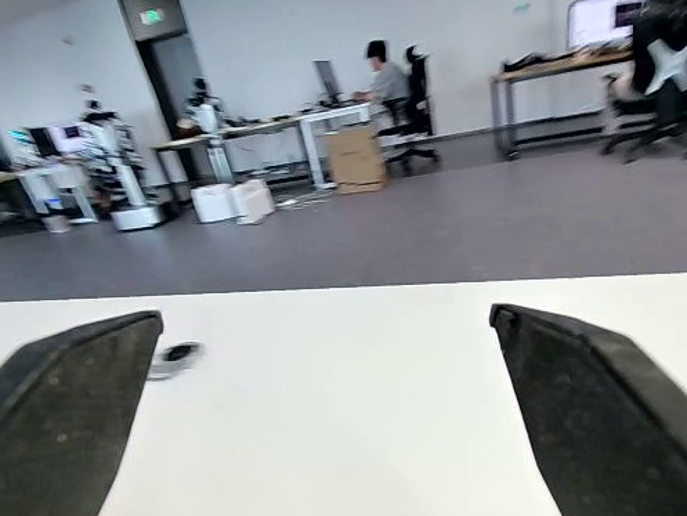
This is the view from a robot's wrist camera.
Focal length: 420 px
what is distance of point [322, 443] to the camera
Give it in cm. 25
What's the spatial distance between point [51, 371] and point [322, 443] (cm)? 21
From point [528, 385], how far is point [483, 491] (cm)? 15
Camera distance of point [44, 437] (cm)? 6
